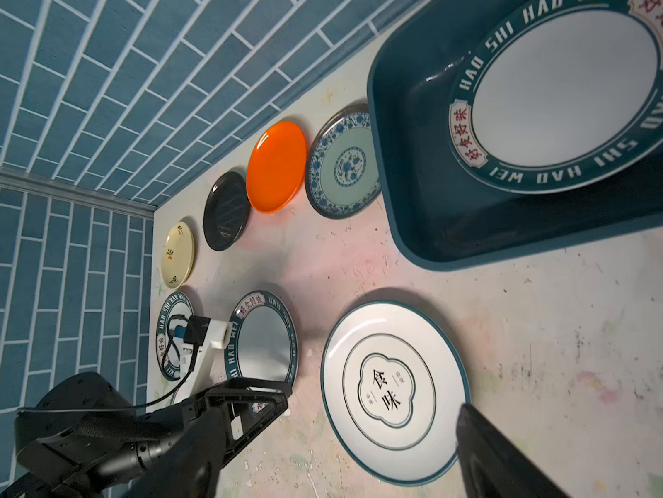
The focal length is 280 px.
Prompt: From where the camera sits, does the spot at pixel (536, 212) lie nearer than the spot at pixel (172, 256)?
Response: yes

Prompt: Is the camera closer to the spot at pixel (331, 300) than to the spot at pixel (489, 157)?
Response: no

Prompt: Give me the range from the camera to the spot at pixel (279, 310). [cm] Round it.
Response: 44

